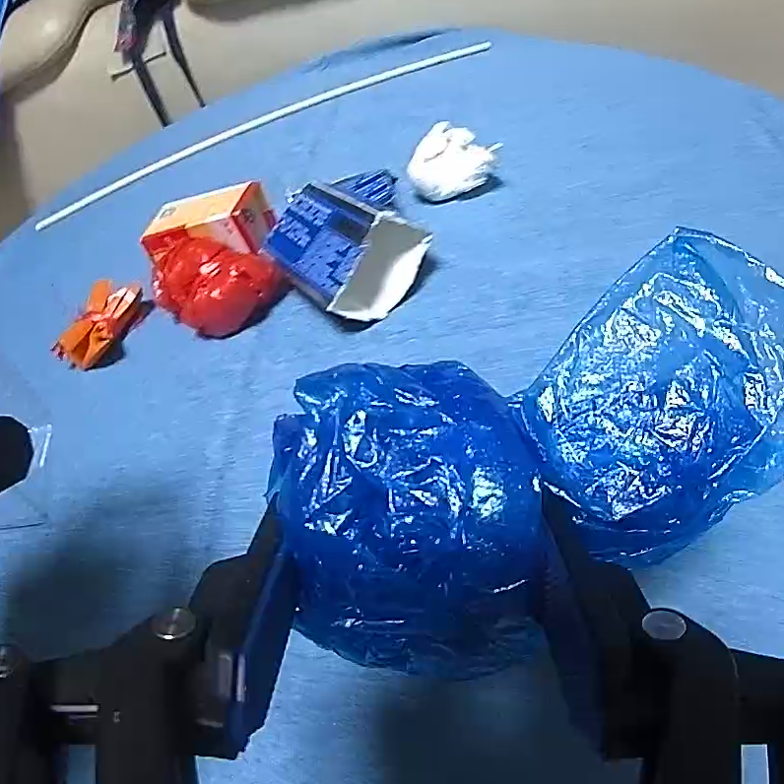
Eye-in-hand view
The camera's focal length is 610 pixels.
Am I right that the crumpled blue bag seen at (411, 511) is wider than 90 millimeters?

Nope

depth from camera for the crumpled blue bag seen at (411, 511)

100 millimeters

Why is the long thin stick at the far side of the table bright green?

The long thin stick isn't green; it's white.

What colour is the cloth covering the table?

The cloth covering the table is blue.

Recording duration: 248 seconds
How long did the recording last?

The recording lasted 248 seconds.

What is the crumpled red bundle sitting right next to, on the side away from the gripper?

An orange and white box

